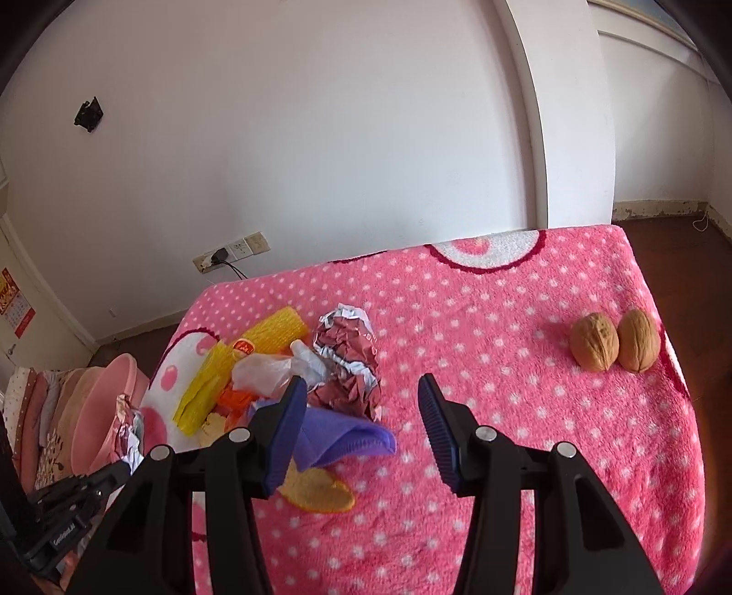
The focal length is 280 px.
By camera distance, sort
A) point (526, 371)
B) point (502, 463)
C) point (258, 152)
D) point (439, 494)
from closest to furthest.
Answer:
point (502, 463), point (439, 494), point (526, 371), point (258, 152)

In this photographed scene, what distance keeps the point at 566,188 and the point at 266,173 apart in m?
0.932

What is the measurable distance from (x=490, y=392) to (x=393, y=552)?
0.353ft

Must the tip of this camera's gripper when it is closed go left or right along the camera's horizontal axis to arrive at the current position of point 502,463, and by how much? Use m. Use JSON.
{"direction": "right", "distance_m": 0.037}

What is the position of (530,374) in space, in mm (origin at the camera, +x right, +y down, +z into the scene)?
(101, 39, 147)

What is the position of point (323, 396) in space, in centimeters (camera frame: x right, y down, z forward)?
(-2.4, 5.0, 15.8)

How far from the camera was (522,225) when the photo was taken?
33.09 inches

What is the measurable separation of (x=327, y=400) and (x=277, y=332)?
2.73 inches

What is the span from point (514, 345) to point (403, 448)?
0.096m

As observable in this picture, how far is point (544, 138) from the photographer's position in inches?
20.47

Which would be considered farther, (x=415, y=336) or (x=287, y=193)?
(x=287, y=193)

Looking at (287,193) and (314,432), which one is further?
(287,193)

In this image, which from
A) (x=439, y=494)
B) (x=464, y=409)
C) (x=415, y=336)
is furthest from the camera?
(x=415, y=336)

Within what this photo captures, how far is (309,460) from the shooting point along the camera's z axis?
0.428 feet

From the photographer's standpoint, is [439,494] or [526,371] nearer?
[439,494]

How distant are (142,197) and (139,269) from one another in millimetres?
498

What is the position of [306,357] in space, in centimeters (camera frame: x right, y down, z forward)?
(-3.8, 3.1, 18.1)

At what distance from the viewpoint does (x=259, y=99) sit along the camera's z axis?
621mm

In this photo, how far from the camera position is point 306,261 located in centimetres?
106.5

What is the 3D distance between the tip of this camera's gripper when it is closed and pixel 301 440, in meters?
0.049

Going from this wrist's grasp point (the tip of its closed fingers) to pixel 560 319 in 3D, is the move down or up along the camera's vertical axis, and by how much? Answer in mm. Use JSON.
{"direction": "up", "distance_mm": 31}

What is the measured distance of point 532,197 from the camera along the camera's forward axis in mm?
756

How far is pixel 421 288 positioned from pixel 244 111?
2.742 feet

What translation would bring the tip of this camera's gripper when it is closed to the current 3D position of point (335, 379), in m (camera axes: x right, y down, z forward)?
(-0.018, 0.005, 0.038)

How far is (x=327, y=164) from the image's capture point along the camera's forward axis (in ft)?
2.556

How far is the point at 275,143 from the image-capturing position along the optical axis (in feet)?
2.404

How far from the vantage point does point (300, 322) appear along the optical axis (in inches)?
8.36
